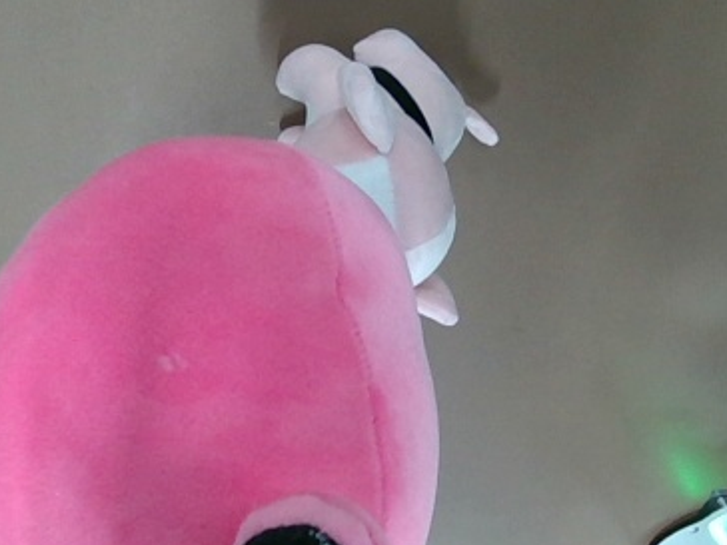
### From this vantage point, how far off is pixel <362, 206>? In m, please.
Depth: 0.193 metres.

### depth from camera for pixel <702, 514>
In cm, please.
Somewhere near 91.8 centimetres.

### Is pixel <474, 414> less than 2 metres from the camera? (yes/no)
Yes

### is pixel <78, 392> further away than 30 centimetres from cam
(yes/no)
No

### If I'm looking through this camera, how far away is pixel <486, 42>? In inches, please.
20.4 inches, roughly.

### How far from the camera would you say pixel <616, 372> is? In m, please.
Pixel <616, 372> sits about 0.734 metres away.

